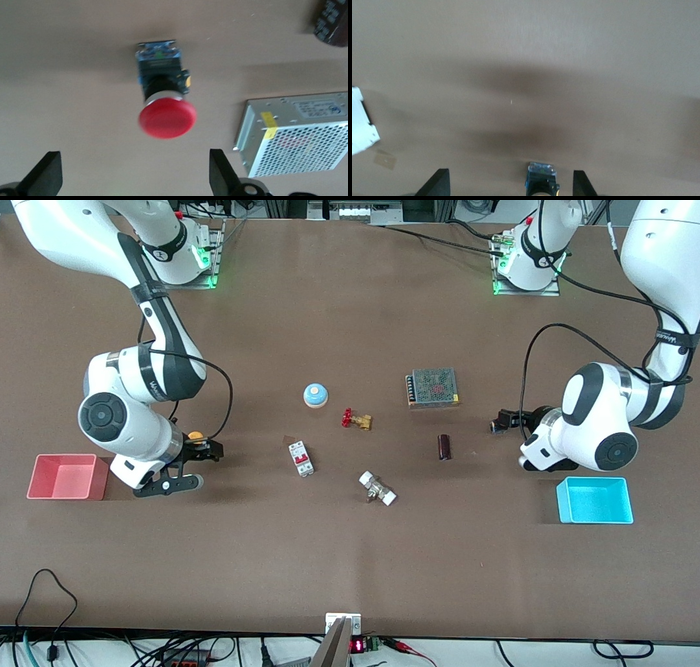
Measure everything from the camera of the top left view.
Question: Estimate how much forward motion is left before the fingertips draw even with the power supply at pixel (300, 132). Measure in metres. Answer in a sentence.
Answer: Along the gripper's pointing direction, the power supply at pixel (300, 132) lies ahead of the fingertips by 0.085 metres.

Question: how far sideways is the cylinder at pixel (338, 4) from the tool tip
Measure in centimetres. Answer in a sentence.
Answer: The lateral shift required before the jaws line up with the cylinder at pixel (338, 4) is 15.1 centimetres right.

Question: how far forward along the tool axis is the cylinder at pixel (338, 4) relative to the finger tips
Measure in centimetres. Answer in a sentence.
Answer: The cylinder at pixel (338, 4) lies ahead of the gripper tips, along the gripper axis, by 3.3 centimetres.

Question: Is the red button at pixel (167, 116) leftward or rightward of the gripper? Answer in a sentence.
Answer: With the gripper as reference, the red button at pixel (167, 116) sits to the right.

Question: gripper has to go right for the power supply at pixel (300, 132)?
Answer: yes

